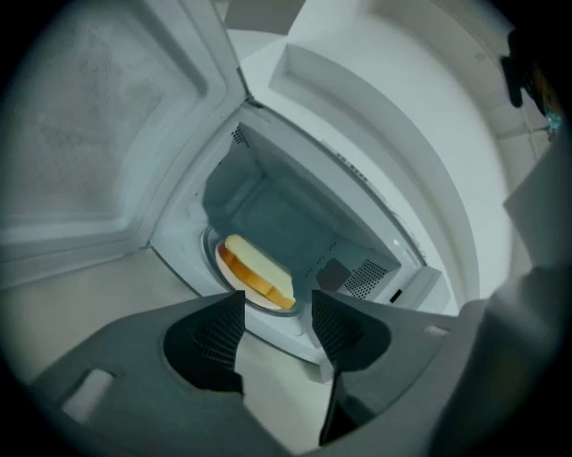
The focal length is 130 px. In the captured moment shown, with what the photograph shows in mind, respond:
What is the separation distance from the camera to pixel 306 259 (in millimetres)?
407

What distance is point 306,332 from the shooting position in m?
0.182

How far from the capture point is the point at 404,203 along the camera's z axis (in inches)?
18.64

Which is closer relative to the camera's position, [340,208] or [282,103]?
[340,208]

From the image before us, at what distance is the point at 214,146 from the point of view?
0.440 feet

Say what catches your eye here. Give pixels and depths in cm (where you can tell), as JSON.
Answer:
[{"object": "round plate", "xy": [235, 285], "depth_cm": 16.8}, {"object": "bread", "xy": [260, 273]}]

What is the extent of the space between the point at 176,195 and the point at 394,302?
334 mm

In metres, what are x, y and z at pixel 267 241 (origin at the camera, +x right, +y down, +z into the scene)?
(-0.052, 0.044, 0.405)

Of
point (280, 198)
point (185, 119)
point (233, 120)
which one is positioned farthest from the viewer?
point (280, 198)

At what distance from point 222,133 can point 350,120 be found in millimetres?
586

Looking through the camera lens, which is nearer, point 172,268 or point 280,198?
point 172,268

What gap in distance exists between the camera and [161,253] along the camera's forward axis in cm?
14.4

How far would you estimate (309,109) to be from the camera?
450 millimetres

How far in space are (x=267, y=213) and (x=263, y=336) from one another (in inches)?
12.47

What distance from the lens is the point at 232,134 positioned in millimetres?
141

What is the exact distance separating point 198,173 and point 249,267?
0.135m

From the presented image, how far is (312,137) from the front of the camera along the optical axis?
0.134 meters

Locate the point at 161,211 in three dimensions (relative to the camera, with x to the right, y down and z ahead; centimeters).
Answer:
(-15.0, -1.8, 13.0)
